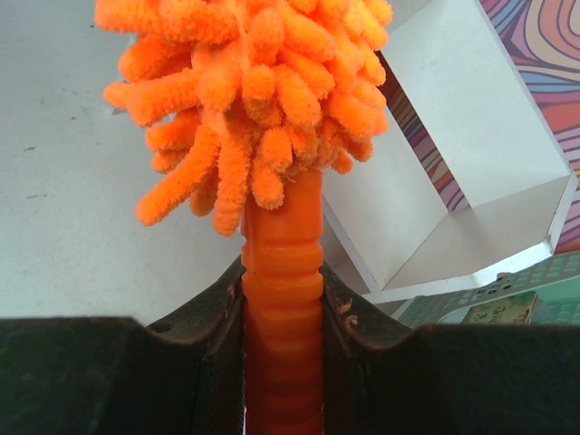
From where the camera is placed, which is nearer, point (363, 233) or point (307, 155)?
point (307, 155)

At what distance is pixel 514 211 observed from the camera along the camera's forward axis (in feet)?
0.914

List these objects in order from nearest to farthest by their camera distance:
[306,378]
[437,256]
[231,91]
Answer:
[231,91] < [306,378] < [437,256]

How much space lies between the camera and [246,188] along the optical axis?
3.67 inches

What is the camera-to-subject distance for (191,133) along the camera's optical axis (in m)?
0.097

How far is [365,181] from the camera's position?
1.026ft

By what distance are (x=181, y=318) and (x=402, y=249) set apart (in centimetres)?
26.3

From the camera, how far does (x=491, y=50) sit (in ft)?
0.907

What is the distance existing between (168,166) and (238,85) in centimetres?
3.3

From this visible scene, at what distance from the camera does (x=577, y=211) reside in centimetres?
53.9

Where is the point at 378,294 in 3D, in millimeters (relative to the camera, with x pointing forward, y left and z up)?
(286, -71, -59)

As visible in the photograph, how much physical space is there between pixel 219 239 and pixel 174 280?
84 mm

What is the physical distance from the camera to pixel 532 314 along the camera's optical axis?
0.543 metres

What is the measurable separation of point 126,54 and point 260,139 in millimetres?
41

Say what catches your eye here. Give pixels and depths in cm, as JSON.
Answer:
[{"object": "bookshelf panel", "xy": [453, 154], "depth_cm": 33.4}]

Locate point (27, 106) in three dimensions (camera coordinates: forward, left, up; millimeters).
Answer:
(406, 299, 131)

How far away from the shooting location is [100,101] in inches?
17.93

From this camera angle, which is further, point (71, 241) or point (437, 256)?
point (71, 241)
